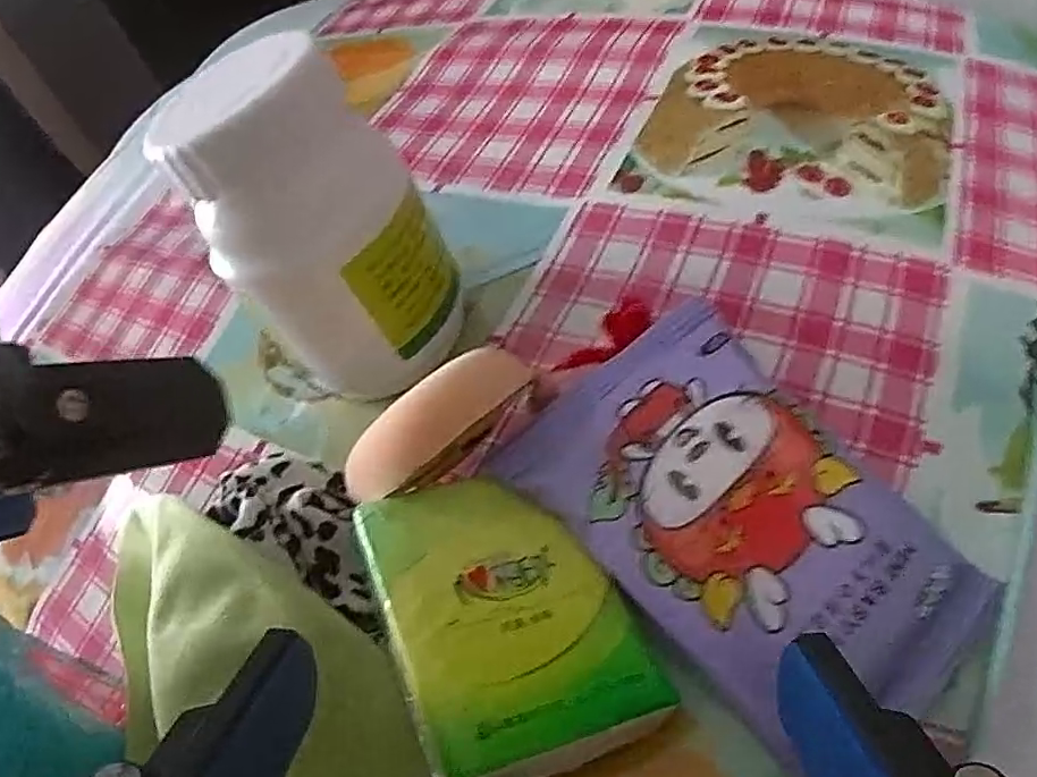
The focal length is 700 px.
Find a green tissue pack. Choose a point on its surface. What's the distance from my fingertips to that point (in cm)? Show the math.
Where the fingertips would meet: pixel (545, 639), depth: about 12.9 cm
Green tissue pack: pixel (530, 674), depth: about 12.3 cm
Ahead = object depth - fingertip depth = 12.3 - 12.9 = -0.6 cm
Right of the fingertips: about -0.3 cm
Down from the fingertips: about 0.5 cm
Distance = sqrt(ahead^2 + right^2 + down^2) = sqrt((-0.6)^2 + (-0.3)^2 + 0.5^2) = 0.8 cm
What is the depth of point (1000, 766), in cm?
11.0
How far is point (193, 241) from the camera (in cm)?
28.9
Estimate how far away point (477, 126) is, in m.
0.27
